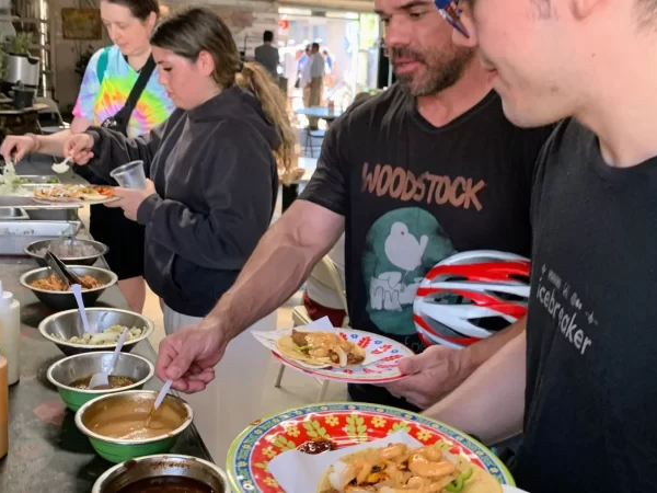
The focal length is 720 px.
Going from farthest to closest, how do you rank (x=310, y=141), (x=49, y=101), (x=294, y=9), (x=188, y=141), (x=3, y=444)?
(x=294, y=9) > (x=310, y=141) > (x=49, y=101) > (x=188, y=141) > (x=3, y=444)

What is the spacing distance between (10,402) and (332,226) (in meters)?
0.85

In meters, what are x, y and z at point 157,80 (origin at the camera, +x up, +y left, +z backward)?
(0.76, 0.79, -3.32)

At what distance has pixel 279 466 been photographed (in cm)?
103

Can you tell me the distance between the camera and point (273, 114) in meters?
2.70

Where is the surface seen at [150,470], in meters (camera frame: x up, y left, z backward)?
(-0.35, 0.28, -1.13)

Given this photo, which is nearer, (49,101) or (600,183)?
(600,183)

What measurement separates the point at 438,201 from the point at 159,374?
0.71 m

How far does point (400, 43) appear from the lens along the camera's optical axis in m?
1.72

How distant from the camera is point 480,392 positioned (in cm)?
135

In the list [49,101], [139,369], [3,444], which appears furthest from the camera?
[49,101]

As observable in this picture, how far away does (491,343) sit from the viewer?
1.58 meters

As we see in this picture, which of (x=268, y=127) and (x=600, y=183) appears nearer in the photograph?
(x=600, y=183)

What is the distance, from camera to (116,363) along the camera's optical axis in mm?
1555

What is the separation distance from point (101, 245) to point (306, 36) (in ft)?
45.7

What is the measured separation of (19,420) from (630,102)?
1214 mm

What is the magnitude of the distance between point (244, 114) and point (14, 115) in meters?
3.81

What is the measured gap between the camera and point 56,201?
9.78 ft

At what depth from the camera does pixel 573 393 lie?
1.03m

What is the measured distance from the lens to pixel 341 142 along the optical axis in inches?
71.9

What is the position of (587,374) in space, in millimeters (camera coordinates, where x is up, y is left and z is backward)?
(-175, -356, -993)

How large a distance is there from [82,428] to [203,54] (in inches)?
67.7
